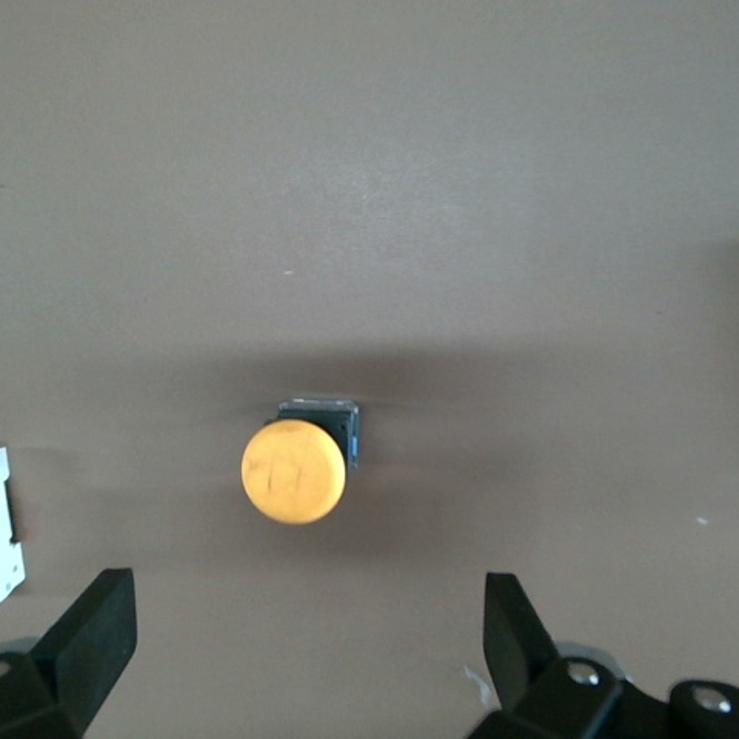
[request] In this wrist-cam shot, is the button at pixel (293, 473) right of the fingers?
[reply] no
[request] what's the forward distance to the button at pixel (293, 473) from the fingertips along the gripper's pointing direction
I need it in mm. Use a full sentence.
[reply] The along-axis distance from the fingertips to the button at pixel (293, 473) works out to 59 mm.
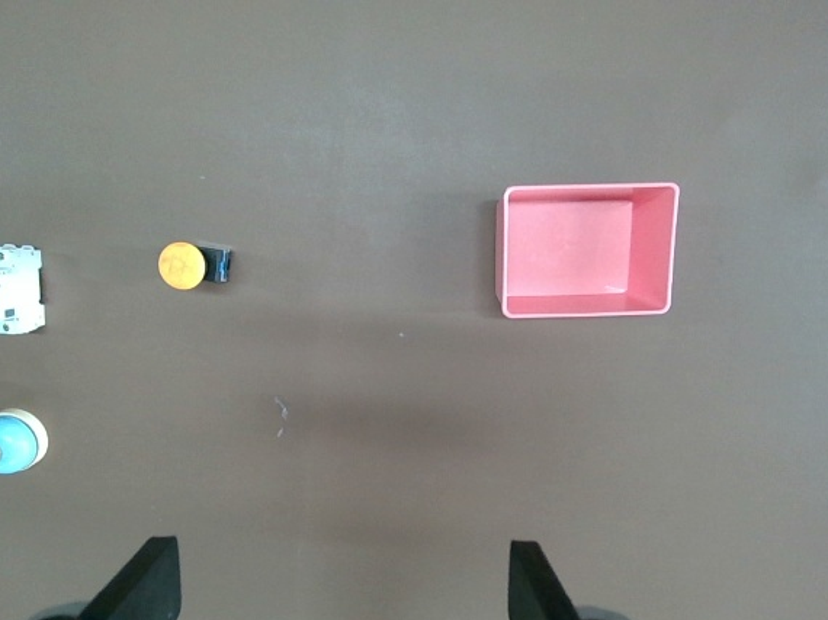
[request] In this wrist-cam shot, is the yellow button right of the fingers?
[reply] no
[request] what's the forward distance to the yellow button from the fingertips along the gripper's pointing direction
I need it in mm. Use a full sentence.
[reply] The along-axis distance from the fingertips to the yellow button works out to 314 mm.
